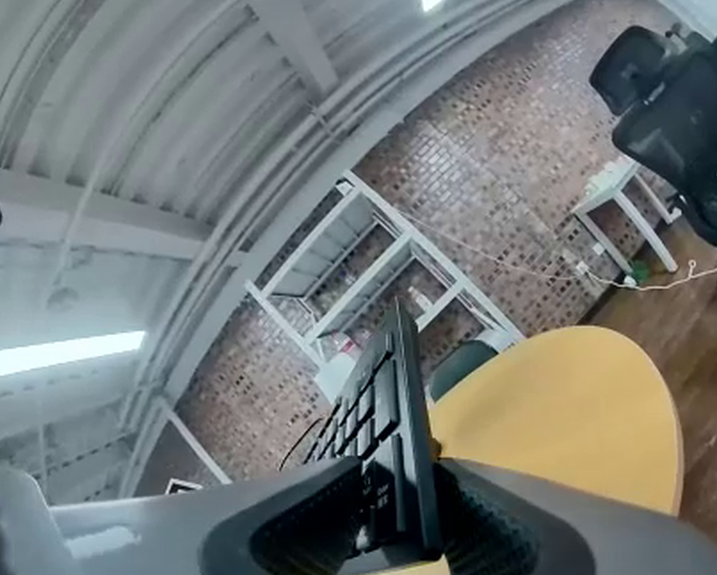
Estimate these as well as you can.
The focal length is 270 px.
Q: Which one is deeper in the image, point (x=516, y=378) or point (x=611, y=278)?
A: Point (x=611, y=278)
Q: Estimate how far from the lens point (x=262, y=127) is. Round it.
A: About 2.1 m
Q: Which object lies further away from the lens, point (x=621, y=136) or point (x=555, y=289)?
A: Point (x=555, y=289)
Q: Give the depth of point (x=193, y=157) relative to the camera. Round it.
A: About 1.8 m
